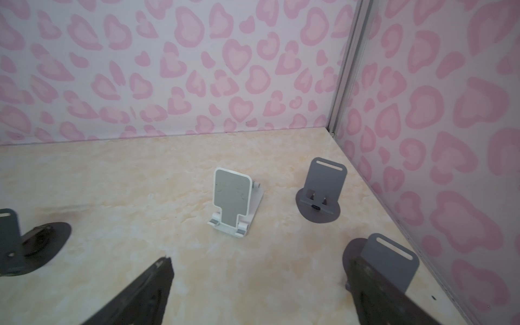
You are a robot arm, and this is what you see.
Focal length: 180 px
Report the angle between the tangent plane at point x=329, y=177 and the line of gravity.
27°
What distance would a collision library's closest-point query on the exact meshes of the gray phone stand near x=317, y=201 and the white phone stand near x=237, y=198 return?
6.7 cm
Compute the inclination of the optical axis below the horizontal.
40°
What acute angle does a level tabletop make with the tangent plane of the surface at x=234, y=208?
69°
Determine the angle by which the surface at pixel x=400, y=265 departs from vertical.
37°
